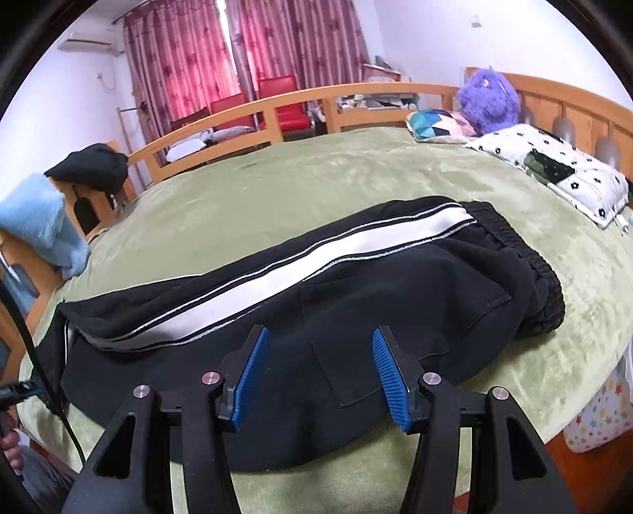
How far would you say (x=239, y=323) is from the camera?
0.249m

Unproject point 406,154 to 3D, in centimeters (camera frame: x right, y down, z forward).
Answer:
(27.6, -37.1, 69.4)

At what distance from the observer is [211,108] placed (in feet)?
5.819

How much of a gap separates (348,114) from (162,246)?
967mm

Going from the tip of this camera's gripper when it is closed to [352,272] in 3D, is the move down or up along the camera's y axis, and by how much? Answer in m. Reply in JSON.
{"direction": "up", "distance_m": 0.034}

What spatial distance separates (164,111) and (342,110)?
177.8 cm

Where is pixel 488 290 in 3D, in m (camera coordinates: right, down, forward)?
(0.143, 0.017, 0.174)

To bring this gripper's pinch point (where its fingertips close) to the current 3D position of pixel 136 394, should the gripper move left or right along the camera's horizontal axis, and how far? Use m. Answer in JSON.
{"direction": "left", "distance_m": 0.063}

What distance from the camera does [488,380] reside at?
0.174m

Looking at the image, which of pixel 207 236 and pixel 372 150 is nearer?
pixel 207 236

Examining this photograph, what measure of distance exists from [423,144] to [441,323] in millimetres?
858

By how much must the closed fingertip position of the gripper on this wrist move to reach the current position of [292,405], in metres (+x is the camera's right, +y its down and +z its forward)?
(-0.022, 0.067, 0.038)

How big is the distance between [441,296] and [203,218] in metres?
0.574

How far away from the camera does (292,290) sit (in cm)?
26.0

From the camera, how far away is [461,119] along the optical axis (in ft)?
2.596

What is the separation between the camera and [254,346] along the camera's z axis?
0.097 metres

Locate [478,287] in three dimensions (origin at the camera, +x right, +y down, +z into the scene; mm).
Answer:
(136, 15, 180)

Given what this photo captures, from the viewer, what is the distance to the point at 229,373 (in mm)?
79

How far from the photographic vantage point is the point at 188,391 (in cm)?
6.5

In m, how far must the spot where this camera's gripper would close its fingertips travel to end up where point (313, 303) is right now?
0.116

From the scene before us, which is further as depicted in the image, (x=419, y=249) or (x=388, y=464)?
(x=419, y=249)

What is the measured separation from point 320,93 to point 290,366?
1110 millimetres

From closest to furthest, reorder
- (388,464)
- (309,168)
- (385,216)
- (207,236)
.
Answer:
1. (388,464)
2. (385,216)
3. (207,236)
4. (309,168)

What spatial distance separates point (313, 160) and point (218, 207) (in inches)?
13.92

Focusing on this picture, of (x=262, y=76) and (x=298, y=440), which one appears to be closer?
(x=298, y=440)

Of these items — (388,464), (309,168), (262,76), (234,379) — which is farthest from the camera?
(262,76)

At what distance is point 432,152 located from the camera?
0.696m
